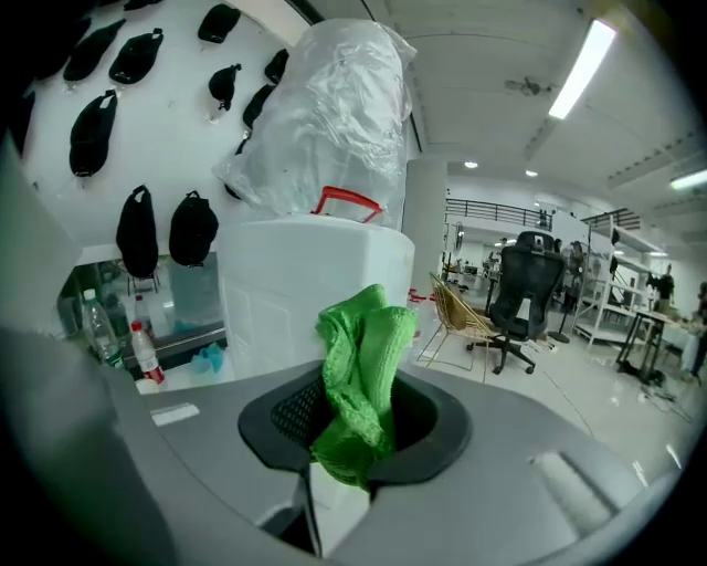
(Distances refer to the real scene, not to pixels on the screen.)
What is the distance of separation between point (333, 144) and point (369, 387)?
258 mm

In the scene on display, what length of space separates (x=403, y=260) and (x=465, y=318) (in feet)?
2.458

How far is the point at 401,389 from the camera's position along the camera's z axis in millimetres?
74

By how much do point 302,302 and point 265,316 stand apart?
7.0cm

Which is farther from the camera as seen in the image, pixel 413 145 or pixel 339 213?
pixel 413 145

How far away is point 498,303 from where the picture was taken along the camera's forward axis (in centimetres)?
114.9

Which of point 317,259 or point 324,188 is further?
point 324,188

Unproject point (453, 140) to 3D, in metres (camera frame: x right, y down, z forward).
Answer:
(1.650, -2.356, 2.077)

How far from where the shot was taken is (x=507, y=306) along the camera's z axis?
1064mm

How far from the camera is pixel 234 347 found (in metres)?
0.251

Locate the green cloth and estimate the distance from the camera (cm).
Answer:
[361,381], 8.0 cm

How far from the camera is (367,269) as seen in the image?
12.5 centimetres

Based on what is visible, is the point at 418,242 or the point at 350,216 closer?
the point at 350,216

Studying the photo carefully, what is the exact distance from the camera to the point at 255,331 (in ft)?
0.666

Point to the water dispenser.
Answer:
(289, 291)

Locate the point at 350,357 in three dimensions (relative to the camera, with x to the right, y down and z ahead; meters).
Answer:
(-0.003, 0.041, 0.084)

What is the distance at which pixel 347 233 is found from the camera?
4.94 inches

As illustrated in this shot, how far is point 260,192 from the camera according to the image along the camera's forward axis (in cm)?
23.4
